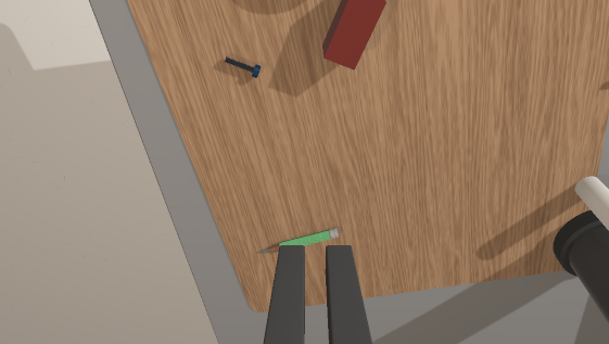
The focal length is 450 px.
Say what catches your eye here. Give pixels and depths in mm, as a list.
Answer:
- cylinder (608, 208): 420 mm
- pencil (307, 239): 495 mm
- bolt (244, 66): 386 mm
- block (353, 24): 341 mm

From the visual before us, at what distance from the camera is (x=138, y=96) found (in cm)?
41.2

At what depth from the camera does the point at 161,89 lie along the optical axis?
40.9 cm

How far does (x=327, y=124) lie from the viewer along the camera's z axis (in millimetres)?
426

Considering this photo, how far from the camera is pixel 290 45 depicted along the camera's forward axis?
38.4 cm

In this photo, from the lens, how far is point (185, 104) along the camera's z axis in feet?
1.363

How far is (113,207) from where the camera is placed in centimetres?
144.8

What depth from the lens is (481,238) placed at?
506 millimetres
